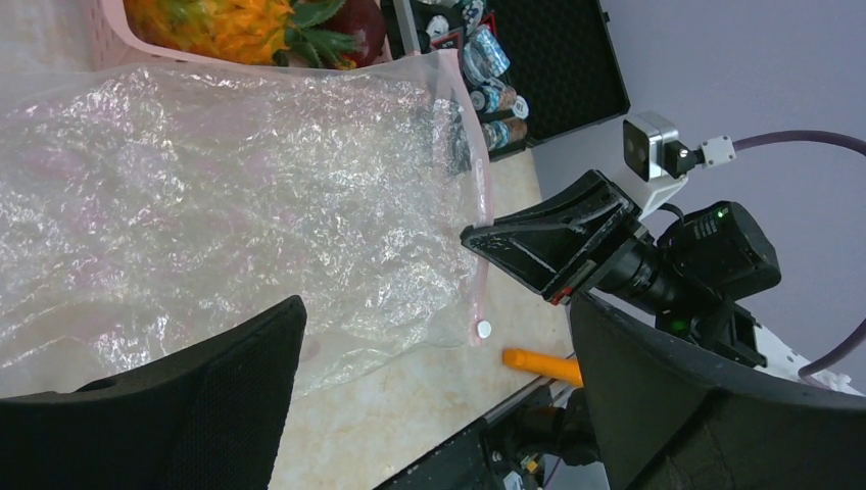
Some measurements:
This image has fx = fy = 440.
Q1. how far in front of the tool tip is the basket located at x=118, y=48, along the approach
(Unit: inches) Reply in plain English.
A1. For the fingertips to be even with the basket located at x=118, y=48, the arm must advance 7.1 inches.

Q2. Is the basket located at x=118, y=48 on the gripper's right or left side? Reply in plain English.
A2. In this image, the basket located at x=118, y=48 sits on the gripper's left.

